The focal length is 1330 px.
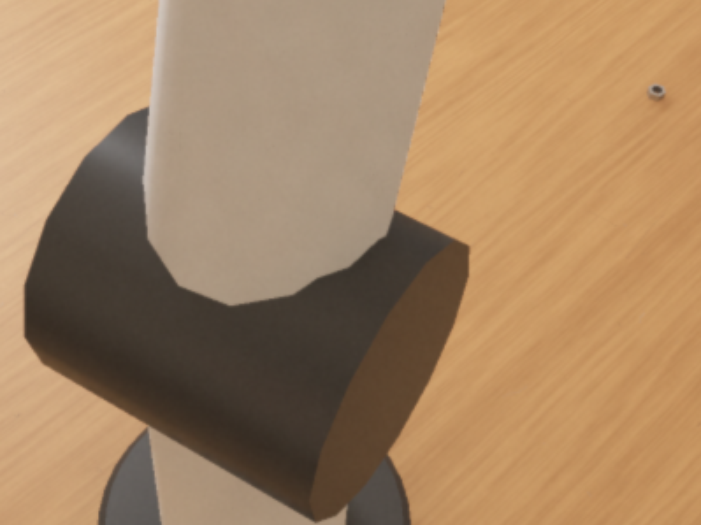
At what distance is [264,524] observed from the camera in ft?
1.692

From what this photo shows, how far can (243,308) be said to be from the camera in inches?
16.32

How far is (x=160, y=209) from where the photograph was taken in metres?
0.414

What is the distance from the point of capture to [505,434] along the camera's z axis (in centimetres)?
67.1

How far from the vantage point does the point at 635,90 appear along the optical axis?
32.60 inches
